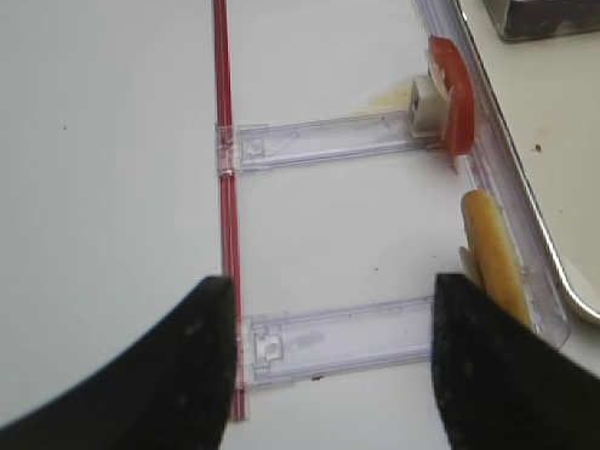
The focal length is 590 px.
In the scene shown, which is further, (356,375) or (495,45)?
(495,45)

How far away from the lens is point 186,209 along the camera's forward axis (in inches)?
15.37

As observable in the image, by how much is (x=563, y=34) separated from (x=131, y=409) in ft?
1.499

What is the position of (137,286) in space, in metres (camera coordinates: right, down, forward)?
(-0.097, 0.036, 0.366)

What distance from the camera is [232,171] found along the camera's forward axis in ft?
1.317

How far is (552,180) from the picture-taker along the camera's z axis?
378 millimetres

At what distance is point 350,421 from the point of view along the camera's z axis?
0.320 meters

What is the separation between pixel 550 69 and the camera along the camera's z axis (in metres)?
0.424

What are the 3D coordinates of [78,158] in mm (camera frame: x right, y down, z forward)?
(-153, -46, 418)

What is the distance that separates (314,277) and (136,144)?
0.162 m

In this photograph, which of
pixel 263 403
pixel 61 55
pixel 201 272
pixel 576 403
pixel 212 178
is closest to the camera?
pixel 576 403

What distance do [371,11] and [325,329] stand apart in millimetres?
266

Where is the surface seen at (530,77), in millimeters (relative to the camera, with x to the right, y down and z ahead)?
(169, -108, 422)

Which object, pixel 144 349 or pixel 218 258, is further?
pixel 218 258

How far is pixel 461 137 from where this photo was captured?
35.8 cm

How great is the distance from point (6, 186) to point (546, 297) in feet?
1.151

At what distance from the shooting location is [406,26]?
0.458 meters

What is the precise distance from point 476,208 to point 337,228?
11.0 cm

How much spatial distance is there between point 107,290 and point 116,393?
0.304m

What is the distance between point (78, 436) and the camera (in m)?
0.067

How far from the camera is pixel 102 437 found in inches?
2.63

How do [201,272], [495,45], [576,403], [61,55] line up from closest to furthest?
[576,403] < [201,272] < [495,45] < [61,55]

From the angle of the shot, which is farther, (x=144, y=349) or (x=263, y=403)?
(x=263, y=403)
